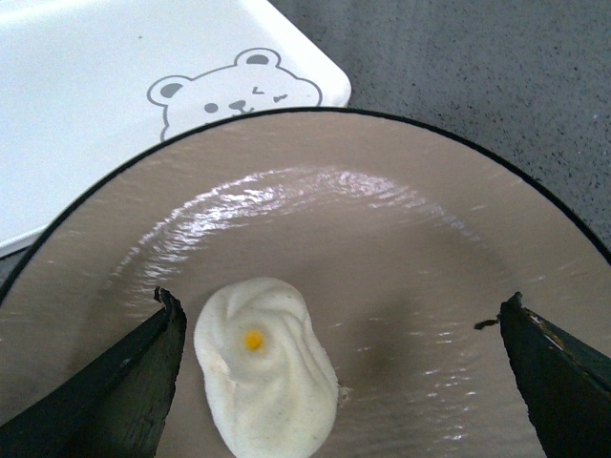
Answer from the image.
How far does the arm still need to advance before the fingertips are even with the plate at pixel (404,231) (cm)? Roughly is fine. Approx. 7 cm
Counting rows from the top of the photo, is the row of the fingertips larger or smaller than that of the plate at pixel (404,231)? Larger
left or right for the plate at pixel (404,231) Right
